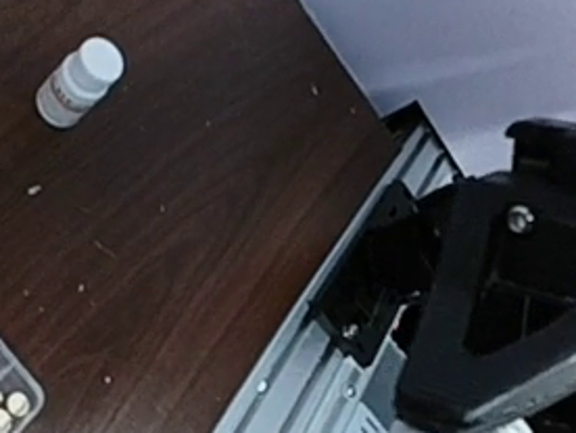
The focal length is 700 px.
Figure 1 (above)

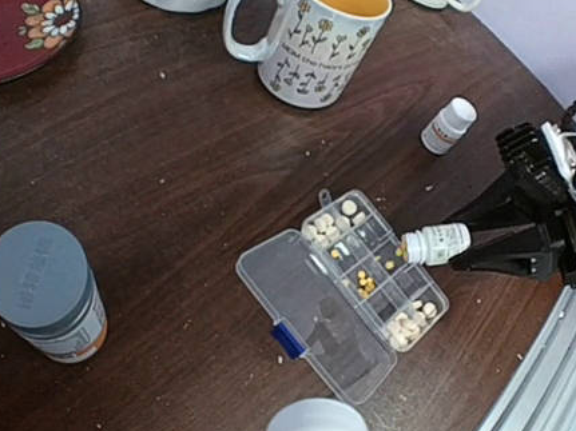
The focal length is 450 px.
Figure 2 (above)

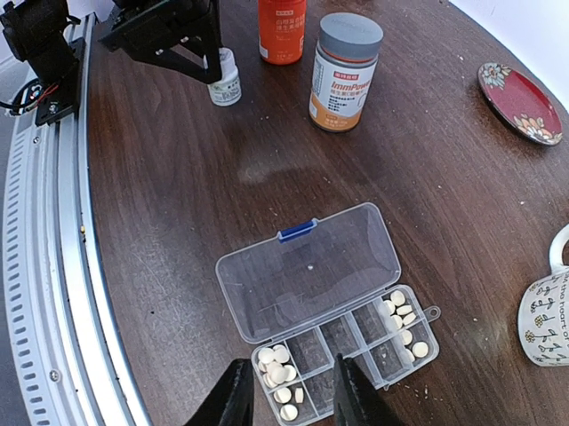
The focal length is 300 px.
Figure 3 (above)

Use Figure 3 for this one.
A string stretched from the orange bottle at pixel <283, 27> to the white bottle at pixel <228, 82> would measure 106 mm.
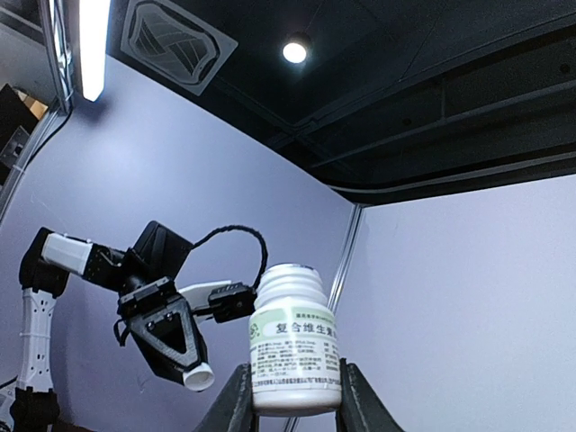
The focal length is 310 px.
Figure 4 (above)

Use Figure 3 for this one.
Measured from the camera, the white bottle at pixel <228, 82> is 244 mm away.
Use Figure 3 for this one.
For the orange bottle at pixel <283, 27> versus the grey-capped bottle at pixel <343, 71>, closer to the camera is the grey-capped bottle.
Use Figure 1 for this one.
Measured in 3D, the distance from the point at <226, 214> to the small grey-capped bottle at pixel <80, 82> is 155 mm.
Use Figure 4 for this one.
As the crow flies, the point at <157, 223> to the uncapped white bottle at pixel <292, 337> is 329 mm.
